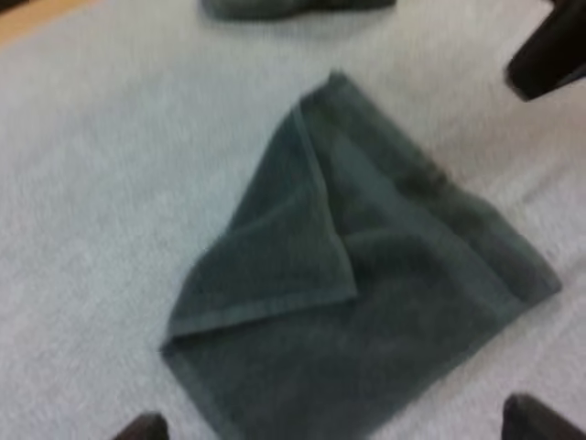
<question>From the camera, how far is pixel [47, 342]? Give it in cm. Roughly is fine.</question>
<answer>The camera is 41 cm from pixel [47, 342].</answer>
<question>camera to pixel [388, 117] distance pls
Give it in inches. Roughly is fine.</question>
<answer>21 in, roughly.</answer>
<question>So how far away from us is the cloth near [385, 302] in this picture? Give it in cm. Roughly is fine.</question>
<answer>The cloth near [385, 302] sits about 42 cm away.</answer>
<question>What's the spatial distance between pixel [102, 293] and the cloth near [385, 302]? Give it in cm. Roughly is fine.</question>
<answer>My estimate is 22 cm.</answer>
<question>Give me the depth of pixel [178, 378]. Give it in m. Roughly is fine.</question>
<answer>Pixel [178, 378] sits about 0.38 m away.</answer>
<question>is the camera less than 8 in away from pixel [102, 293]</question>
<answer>no</answer>
